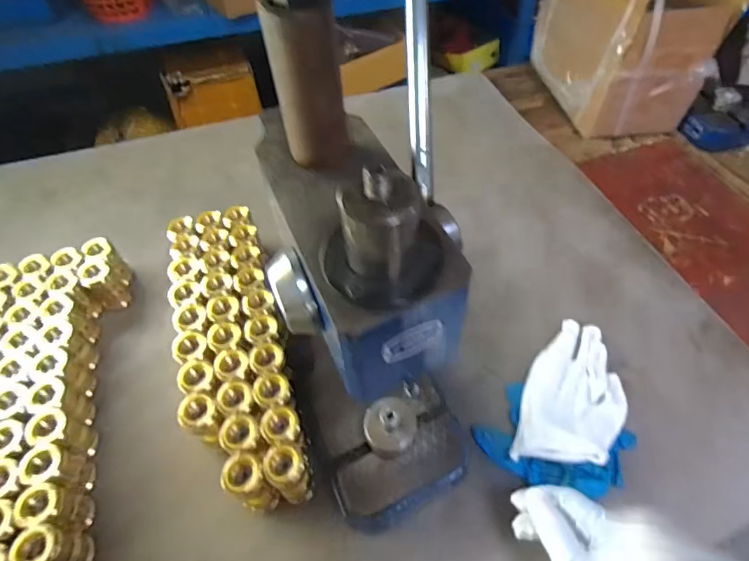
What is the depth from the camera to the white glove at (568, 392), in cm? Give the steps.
Edges: (568, 318), (568, 462)
Physical size across the line of sight ~ 15.0 cm
Apparent size = 462 - 318 = 144 px
Focal length ~ 450 px
Depth = focal length * physical size / apparent size = 450 * 15.0 / 144 = 46.9 cm
